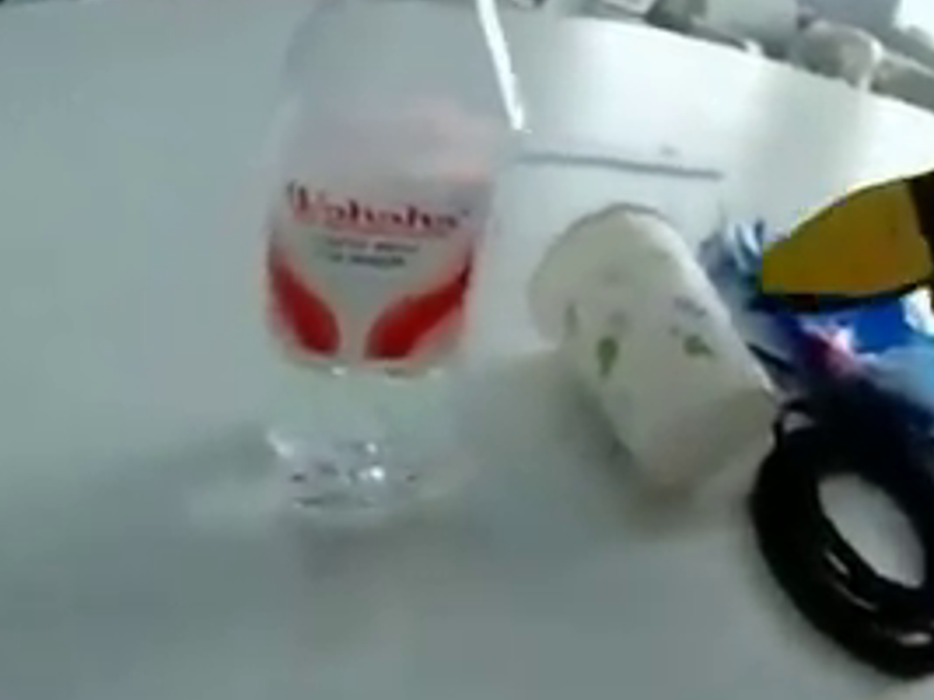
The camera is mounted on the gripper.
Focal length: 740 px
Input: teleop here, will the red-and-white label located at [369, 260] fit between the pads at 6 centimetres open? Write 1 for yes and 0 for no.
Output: 1
